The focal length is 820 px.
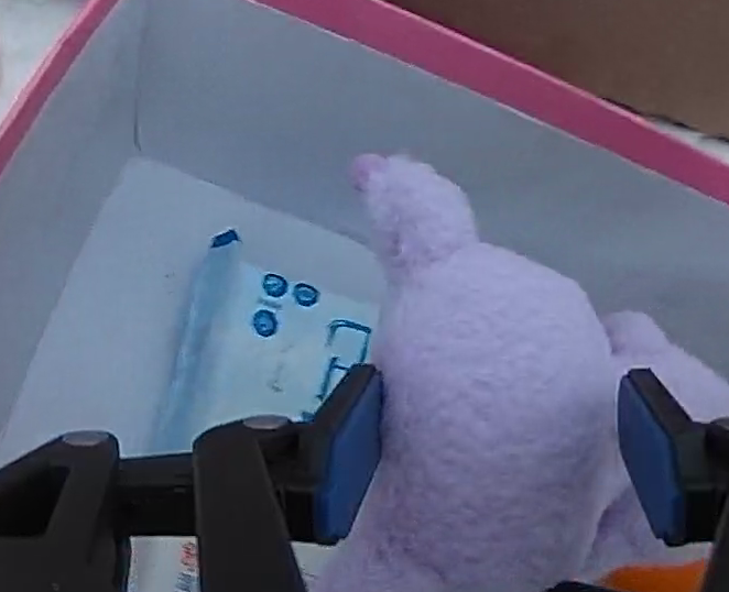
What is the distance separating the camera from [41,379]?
217 mm

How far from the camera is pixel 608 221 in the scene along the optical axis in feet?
0.744

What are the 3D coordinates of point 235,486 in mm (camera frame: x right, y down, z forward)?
(-13, 19, 81)

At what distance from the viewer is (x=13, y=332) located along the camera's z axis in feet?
0.631

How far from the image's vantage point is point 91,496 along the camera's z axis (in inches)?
3.00

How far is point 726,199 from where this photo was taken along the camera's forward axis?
20.7cm

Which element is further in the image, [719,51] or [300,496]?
[719,51]

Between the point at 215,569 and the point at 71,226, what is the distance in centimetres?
17.0

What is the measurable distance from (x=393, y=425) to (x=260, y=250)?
13.9cm

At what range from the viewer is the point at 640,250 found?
23.5 cm

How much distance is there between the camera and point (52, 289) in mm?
220

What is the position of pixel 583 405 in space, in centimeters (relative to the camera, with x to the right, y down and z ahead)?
(3.3, 1.7, 12.3)

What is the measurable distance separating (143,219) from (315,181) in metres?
0.055

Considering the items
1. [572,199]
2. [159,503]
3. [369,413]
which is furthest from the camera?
[572,199]

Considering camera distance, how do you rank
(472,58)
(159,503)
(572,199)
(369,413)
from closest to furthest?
(159,503) < (369,413) < (472,58) < (572,199)

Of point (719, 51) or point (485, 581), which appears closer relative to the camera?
point (485, 581)

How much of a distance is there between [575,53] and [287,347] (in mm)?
159

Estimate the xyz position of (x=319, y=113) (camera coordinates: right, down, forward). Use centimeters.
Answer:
(-1.3, -4.9, 21.9)

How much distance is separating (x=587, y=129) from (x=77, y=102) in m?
0.125

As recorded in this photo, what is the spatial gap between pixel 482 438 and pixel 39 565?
0.072m

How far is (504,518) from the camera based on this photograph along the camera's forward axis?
0.400 feet

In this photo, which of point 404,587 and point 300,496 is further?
point 404,587

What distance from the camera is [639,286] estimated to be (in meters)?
0.251
